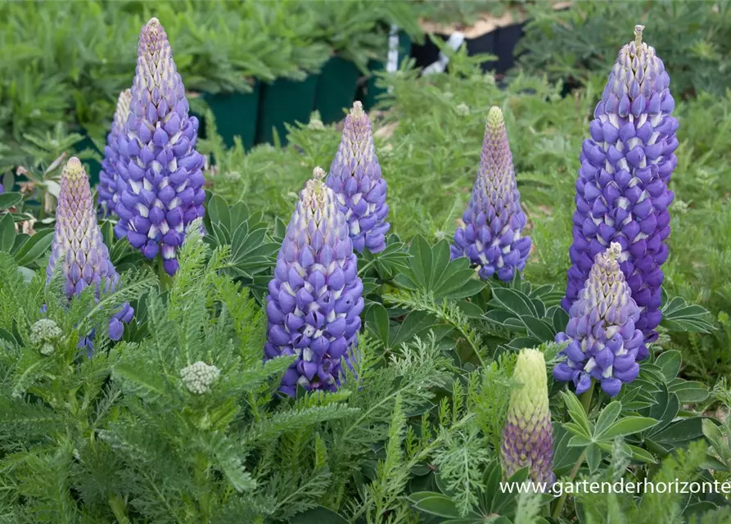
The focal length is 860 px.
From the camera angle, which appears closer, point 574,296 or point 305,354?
point 305,354

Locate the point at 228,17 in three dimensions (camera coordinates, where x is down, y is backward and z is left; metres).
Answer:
(-1.30, -4.58, 0.73)

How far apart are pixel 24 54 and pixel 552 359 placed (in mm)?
3230

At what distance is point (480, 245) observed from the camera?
172cm

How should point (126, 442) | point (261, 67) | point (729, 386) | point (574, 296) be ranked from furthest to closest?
1. point (261, 67)
2. point (729, 386)
3. point (574, 296)
4. point (126, 442)

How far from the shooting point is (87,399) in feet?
4.07

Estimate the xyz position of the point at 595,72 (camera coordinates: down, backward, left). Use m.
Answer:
(-0.93, -4.20, -1.12)

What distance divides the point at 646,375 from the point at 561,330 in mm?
167

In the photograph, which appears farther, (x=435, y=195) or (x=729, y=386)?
(x=435, y=195)

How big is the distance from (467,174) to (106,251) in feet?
5.55

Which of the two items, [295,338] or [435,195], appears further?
[435,195]

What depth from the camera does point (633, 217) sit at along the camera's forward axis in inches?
60.1

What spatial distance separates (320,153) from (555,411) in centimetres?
142

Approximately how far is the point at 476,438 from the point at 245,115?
3.38m

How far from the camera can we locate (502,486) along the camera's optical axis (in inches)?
47.7

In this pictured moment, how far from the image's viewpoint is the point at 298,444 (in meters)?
1.28

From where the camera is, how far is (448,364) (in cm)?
142

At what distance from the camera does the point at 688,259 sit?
2455 mm

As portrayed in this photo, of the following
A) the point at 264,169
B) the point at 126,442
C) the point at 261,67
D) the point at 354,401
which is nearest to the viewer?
the point at 126,442

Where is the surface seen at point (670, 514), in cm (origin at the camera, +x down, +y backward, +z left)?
(32, -109, -39)

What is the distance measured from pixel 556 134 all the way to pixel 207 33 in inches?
74.1

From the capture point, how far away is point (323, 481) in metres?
1.28

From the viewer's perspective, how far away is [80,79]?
13.3ft
